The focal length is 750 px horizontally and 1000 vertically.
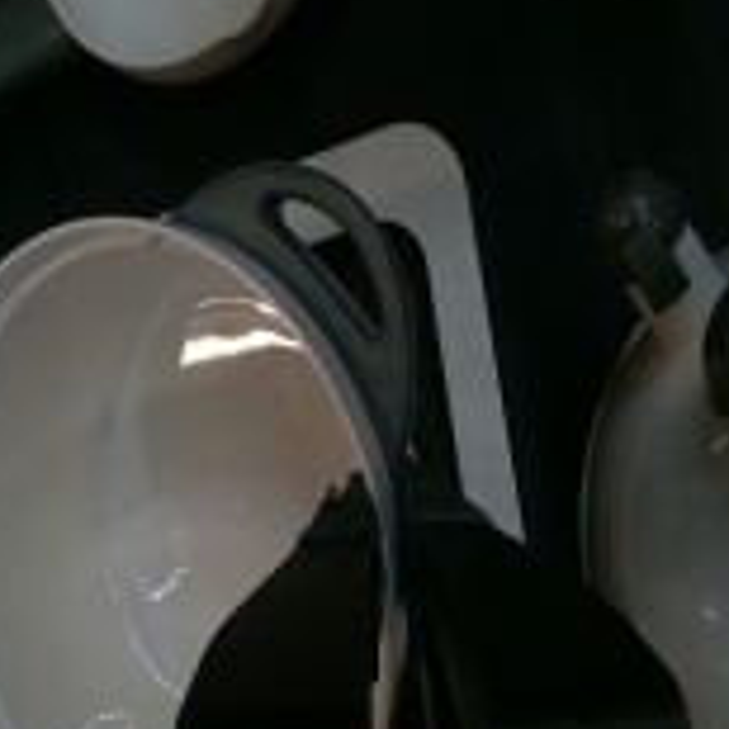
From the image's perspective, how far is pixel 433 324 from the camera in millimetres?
217

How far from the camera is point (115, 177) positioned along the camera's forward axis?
271 mm

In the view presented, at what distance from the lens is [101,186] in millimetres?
272

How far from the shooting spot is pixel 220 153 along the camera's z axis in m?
0.26
